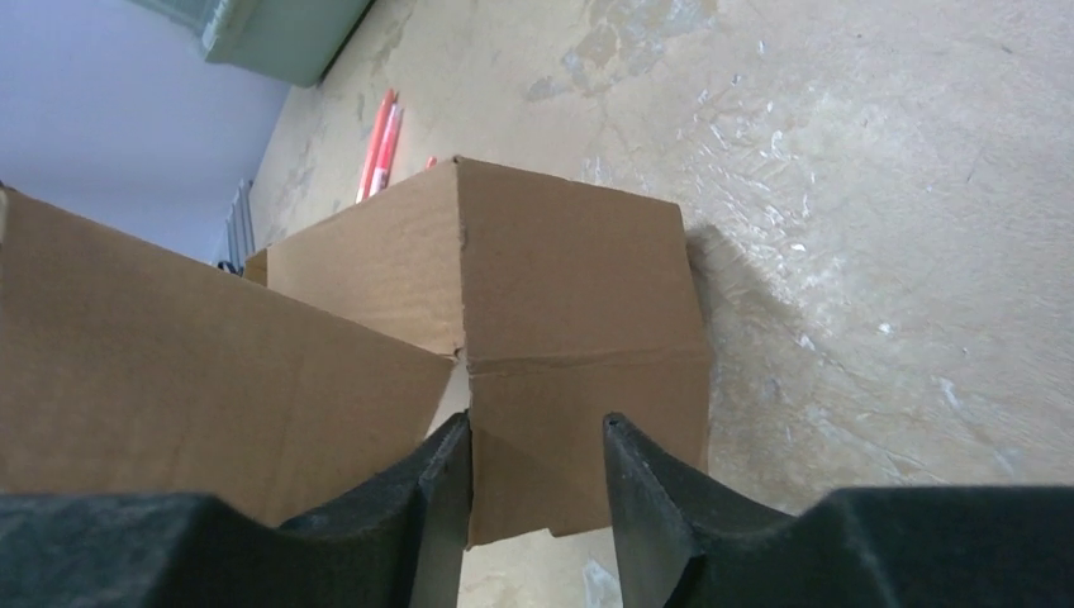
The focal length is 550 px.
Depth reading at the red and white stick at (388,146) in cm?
42.4 centimeters.
